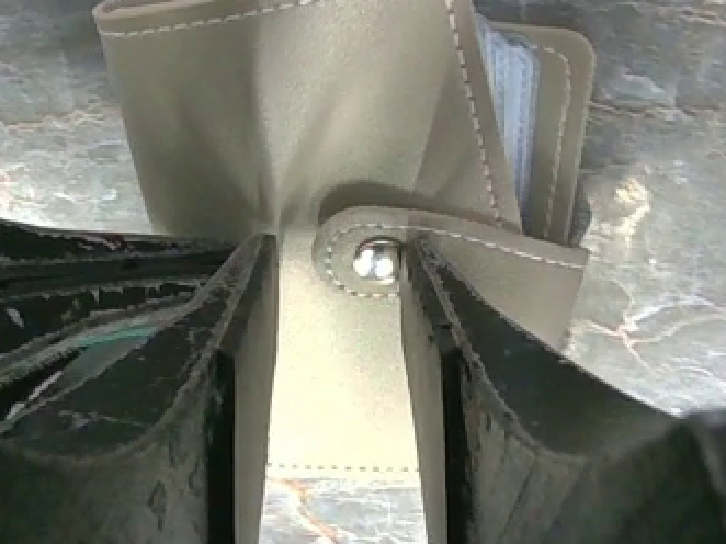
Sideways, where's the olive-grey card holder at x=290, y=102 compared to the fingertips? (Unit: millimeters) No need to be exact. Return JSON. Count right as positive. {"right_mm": -8}
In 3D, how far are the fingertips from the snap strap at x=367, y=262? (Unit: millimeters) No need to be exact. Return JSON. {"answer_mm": 5}
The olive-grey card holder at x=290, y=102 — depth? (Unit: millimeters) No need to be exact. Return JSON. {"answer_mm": 140}
